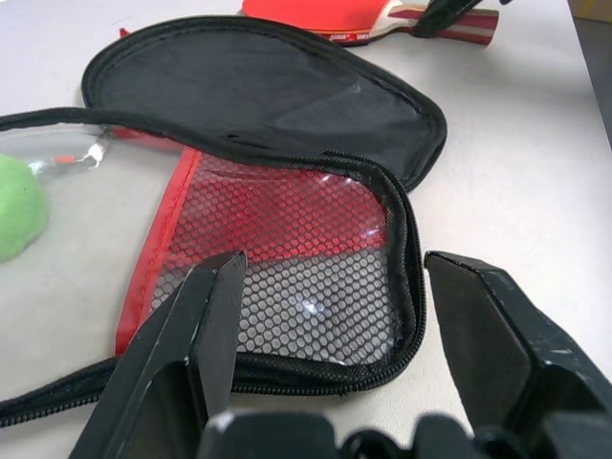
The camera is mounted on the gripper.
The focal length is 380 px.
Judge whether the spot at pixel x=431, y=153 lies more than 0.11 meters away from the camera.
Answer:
yes
